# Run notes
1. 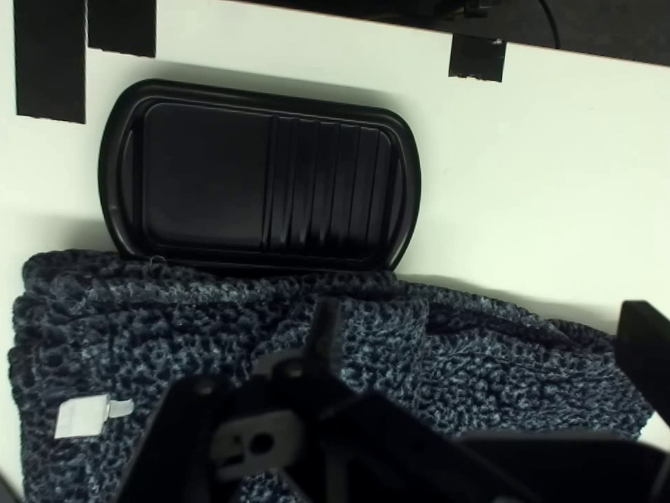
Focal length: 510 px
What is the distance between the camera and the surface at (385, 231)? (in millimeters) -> 461
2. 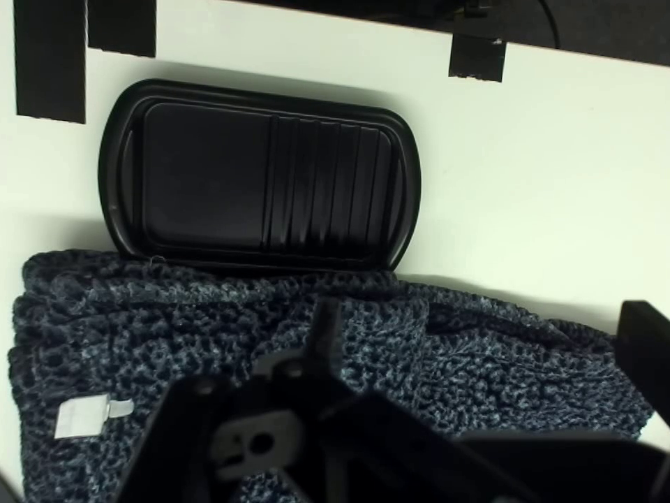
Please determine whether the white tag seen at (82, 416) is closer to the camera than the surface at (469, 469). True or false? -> false
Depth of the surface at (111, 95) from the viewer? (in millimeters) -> 429
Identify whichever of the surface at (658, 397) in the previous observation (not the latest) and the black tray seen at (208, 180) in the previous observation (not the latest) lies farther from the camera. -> black tray seen at (208, 180) in the previous observation (not the latest)
